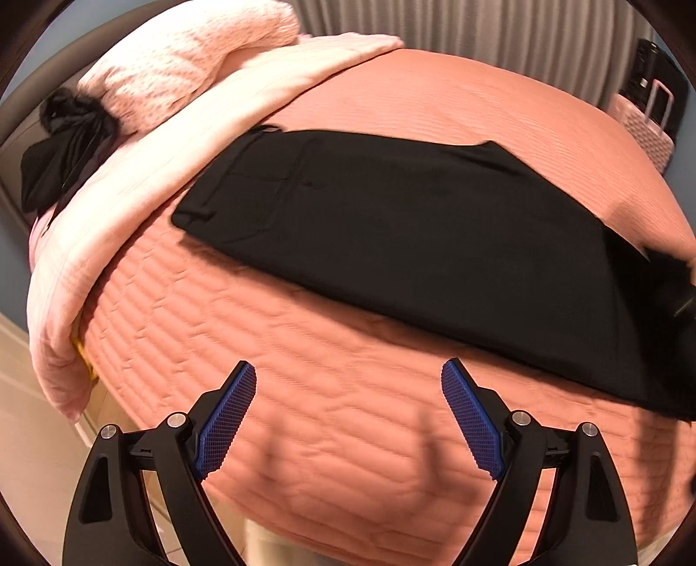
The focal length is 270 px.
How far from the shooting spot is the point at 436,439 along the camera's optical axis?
145 millimetres

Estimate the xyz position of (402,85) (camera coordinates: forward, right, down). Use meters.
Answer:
(0.427, 0.108, -0.432)

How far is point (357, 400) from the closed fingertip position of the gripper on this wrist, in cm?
4.6

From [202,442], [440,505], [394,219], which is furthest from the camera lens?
[394,219]

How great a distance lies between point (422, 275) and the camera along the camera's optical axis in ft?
0.637

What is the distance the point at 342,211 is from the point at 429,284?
96mm

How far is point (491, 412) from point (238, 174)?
289mm

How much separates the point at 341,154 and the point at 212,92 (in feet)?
1.618

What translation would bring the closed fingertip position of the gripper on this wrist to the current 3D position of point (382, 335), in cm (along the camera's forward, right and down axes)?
(5.5, 2.2, -0.7)

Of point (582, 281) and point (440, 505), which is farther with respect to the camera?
point (582, 281)

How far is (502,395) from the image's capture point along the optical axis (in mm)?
155

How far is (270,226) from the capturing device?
0.219 m

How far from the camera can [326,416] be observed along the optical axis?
0.159m

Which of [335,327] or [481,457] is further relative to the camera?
[335,327]

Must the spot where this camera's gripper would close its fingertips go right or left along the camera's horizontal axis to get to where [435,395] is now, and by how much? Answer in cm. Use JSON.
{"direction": "right", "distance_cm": 5.5}

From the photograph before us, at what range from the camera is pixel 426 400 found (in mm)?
158

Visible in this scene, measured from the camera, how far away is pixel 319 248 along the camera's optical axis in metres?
0.209

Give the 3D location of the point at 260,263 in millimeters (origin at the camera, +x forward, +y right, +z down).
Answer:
(207, -72, -26)

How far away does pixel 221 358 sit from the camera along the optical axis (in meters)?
0.184

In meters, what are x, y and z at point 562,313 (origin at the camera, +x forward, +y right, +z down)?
(0.167, 0.169, 0.014)

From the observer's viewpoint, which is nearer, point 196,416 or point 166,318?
point 196,416

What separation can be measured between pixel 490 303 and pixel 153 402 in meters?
0.281

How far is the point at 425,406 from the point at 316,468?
0.260 feet

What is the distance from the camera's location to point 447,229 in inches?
8.43

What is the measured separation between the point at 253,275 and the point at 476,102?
0.505 metres

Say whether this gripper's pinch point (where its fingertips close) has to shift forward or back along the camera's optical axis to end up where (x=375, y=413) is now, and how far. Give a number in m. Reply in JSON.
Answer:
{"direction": "forward", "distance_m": 0.027}

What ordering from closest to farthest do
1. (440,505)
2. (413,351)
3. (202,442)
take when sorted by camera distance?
(202,442), (440,505), (413,351)
